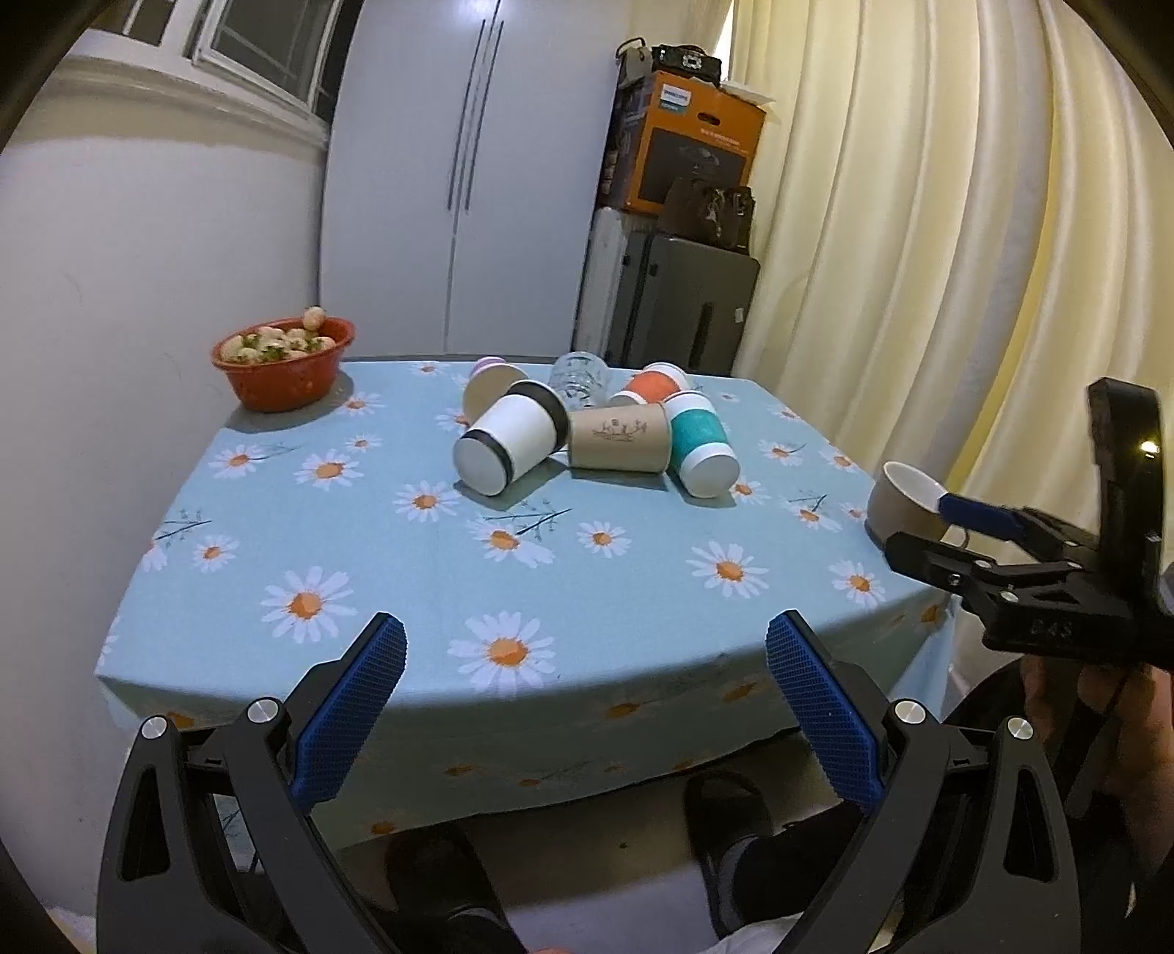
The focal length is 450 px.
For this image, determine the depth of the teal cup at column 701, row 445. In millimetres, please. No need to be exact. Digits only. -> 399
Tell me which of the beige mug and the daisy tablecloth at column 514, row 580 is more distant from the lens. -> beige mug
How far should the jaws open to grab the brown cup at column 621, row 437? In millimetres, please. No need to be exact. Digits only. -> 59
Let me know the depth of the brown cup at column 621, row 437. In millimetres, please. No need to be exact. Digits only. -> 397
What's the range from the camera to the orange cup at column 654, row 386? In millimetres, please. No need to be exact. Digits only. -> 482
